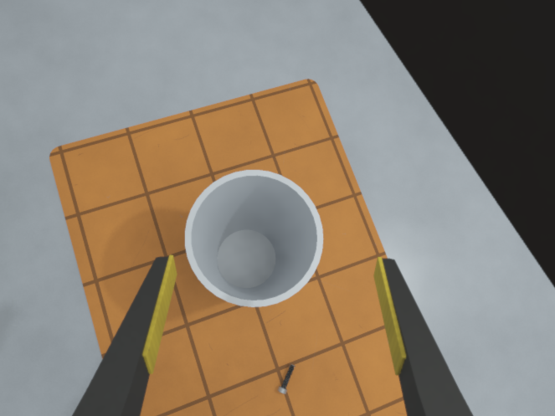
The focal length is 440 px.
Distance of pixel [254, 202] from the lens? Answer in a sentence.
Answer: Pixel [254, 202] lies at roughly 0.258 m from the camera.
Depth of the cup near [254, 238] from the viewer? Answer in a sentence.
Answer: The distance between the lens and the cup near [254, 238] is 0.312 m.
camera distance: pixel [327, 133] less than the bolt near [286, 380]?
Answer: No.
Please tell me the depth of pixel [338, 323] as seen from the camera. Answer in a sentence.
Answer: The distance between the camera and pixel [338, 323] comes out to 0.309 m.
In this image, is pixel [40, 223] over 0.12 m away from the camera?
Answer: Yes.
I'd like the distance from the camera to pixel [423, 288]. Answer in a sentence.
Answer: From the lens, pixel [423, 288] is about 0.323 m away.
